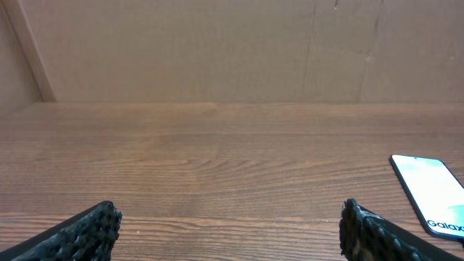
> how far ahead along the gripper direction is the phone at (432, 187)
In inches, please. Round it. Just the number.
7
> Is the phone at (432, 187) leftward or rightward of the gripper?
right
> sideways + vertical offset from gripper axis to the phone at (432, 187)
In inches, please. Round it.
11 right; 6 down
